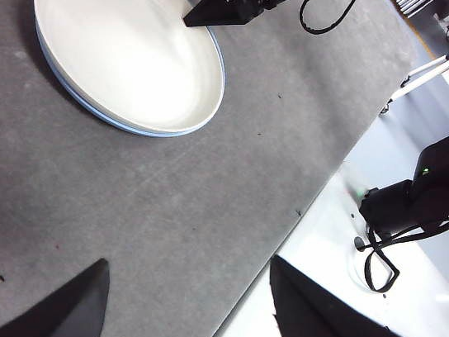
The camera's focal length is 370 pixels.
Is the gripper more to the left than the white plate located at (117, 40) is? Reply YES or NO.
NO
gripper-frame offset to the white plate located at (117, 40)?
76 mm left, 68 mm up and 305 mm forward
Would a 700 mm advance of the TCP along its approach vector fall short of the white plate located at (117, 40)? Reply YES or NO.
NO
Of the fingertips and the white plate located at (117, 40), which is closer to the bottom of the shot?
the fingertips
